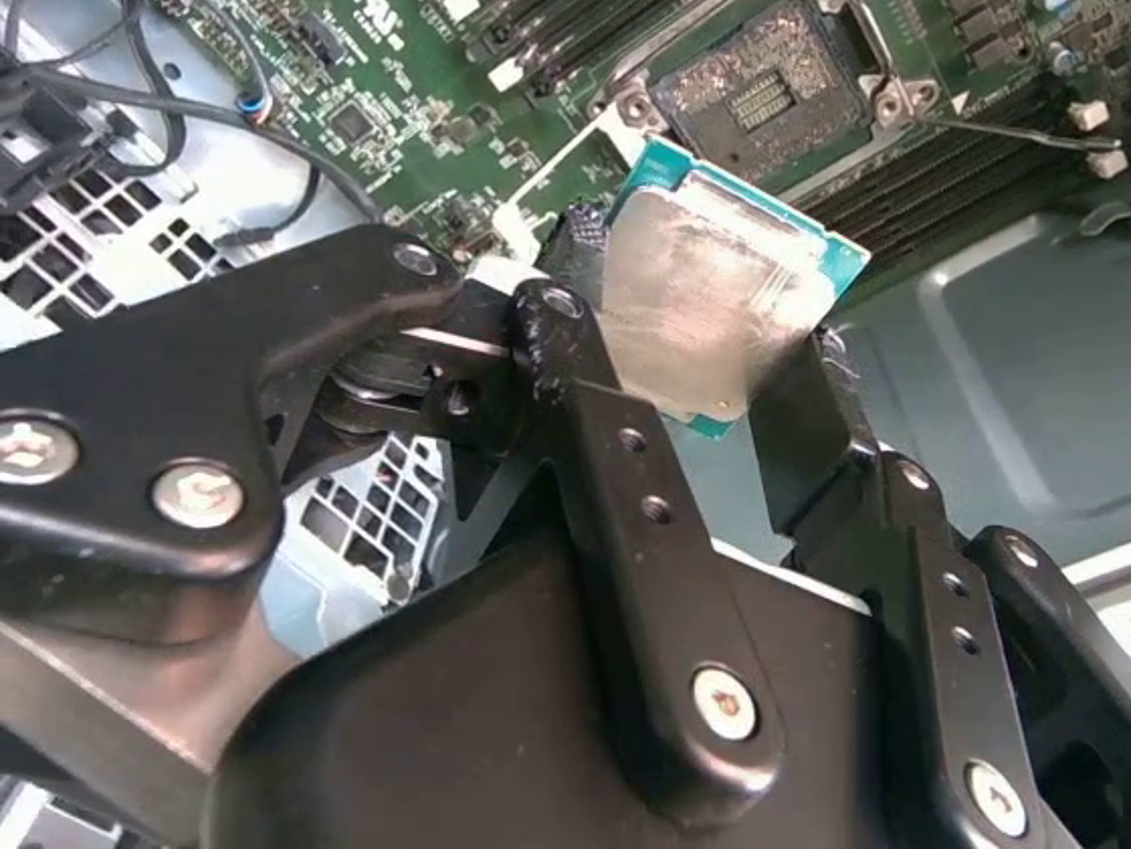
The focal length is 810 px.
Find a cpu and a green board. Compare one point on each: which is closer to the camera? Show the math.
Cpu: at (699, 312), depth: about 14.6 cm
Green board: at (404, 33), depth: about 25.9 cm
Comparison: 14.6 < 25.9
Answer: cpu
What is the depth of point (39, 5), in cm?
25.8
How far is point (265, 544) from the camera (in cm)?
6.1
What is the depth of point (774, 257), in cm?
13.9
